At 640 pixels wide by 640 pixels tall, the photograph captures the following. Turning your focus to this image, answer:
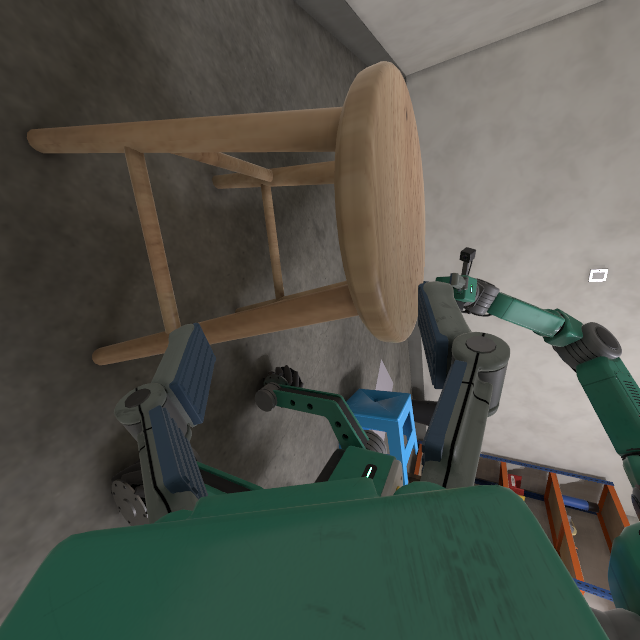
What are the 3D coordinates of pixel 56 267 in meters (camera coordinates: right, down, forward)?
(-0.372, -0.074, 0.395)

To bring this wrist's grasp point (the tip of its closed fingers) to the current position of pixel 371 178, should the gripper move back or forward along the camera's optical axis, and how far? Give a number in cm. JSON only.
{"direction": "forward", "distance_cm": 8.1}

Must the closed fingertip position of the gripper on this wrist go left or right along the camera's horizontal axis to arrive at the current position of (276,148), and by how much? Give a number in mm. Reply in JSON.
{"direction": "left", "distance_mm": 39}

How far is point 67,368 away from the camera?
0.409 metres

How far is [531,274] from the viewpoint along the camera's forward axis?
199.0cm

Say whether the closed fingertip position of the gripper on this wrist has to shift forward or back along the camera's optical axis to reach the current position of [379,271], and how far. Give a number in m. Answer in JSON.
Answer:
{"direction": "forward", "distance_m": 0.104}

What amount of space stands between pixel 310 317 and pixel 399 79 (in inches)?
9.95

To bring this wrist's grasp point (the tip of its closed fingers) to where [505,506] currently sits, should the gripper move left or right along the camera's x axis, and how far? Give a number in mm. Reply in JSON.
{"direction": "right", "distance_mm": 28}

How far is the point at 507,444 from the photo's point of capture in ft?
8.826

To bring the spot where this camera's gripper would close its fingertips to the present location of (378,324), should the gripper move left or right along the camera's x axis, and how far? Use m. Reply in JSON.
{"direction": "right", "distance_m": 0.061}

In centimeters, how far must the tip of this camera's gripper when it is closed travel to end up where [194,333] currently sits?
5.0

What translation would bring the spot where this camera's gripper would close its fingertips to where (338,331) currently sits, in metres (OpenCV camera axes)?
(0.087, 0.046, 1.120)

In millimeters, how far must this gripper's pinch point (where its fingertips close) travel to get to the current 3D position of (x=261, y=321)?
205

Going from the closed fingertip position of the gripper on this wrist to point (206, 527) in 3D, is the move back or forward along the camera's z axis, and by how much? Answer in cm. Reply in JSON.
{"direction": "back", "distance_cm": 8.6}

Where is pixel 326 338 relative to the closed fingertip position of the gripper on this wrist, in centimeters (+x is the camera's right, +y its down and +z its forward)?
(3.1, 7.1, 101.7)

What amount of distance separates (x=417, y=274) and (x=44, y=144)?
0.522m

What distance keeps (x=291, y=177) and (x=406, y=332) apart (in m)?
0.344

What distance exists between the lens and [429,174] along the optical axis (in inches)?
78.19

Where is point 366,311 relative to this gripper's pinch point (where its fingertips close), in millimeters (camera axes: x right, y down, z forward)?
(47, -13, 130)

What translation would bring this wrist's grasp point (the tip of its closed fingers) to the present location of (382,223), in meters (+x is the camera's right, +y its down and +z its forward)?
(0.058, -0.087, 0.111)
